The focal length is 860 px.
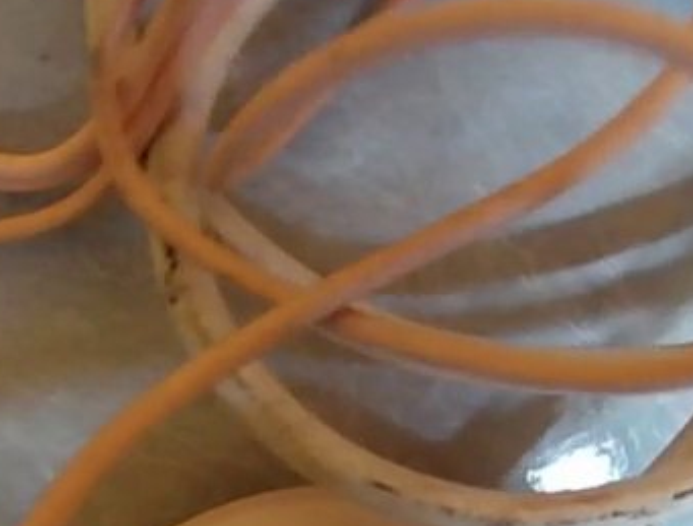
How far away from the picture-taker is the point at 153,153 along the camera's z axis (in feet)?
0.40

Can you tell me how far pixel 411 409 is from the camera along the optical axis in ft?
0.47

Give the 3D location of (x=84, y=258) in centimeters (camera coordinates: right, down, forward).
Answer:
(-4.1, -0.1, 13.1)

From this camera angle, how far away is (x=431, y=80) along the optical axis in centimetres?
13.3

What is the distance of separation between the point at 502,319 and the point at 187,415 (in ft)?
0.18

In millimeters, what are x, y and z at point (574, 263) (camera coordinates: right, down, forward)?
(38, -1, 141)

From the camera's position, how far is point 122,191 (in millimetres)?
122

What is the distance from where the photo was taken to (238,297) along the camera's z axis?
0.422 feet

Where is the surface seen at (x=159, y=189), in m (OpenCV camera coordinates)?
(-0.026, -0.011, 0.121)

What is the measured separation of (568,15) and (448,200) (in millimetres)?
37

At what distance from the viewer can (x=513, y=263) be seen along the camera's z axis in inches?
5.52

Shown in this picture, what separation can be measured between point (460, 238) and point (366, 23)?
0.121ft

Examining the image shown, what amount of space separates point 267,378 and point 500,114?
56 mm

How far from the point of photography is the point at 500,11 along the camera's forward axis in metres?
0.13

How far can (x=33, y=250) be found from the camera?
130mm

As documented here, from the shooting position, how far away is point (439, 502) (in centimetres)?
12.2

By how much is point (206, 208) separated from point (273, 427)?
3.4 cm

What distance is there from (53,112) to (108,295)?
3.1 cm
